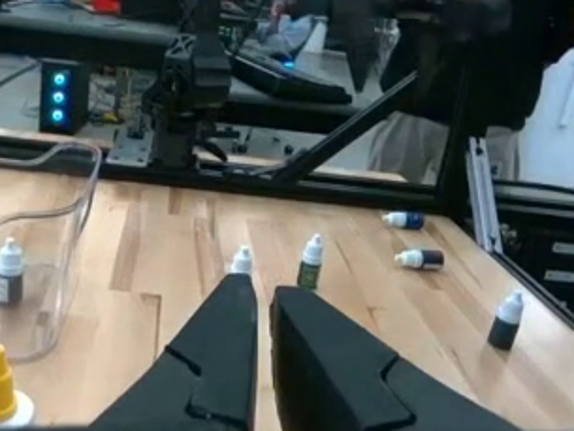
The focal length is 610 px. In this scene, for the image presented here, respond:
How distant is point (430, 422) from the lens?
61mm

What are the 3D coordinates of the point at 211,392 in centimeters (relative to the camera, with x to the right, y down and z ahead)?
(-0.8, 1.8, 6.4)

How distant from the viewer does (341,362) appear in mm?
74

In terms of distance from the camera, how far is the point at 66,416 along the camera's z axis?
0.31m

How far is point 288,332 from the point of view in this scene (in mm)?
86

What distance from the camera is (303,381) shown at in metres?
0.08

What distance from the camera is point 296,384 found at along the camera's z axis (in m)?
0.08

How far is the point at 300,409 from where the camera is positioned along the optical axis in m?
0.08

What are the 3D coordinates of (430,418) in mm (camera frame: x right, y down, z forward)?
(14, 20, 62)

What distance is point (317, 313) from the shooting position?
0.295ft

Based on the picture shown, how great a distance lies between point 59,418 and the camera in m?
0.30
